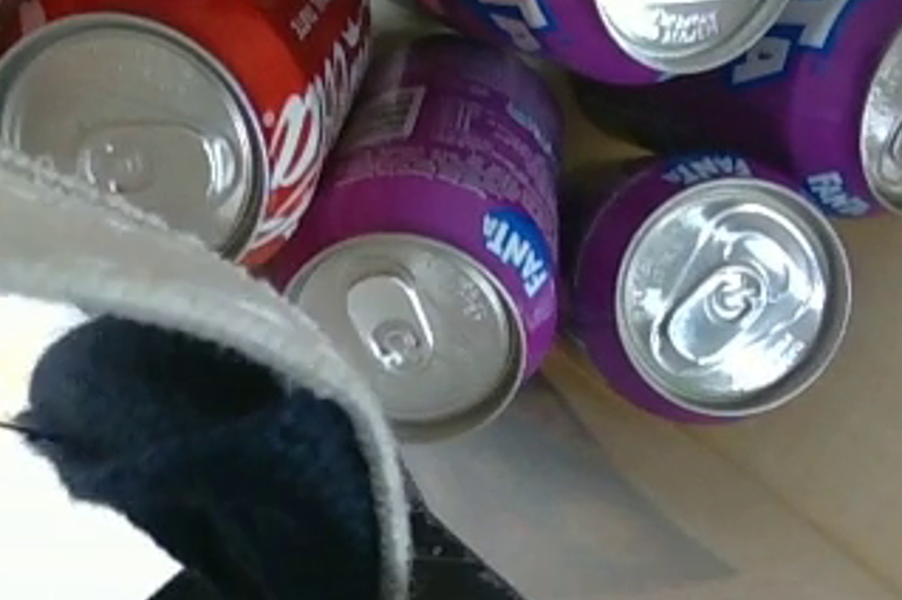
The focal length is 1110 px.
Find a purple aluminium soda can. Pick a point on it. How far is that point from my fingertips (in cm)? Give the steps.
Where the fingertips would meet: pixel (346, 452), depth ≈ 14.9 cm
Purple aluminium soda can: pixel (705, 278), depth ≈ 25.0 cm
Forward = object depth − fingertip depth = 25.0 − 14.9 = 10.1 cm
Right of the fingertips ≈ 8.2 cm
Down from the fingertips ≈ -2.6 cm
Distance = √(forward² + right² + down²) = √(10.1² + 8.2² + (-2.6)²) = 13.3 cm
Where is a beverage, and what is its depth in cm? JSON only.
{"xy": [185, 69], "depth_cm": 18.7}
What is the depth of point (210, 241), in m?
0.200
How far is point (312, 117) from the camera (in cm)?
20.3
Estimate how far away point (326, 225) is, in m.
0.225
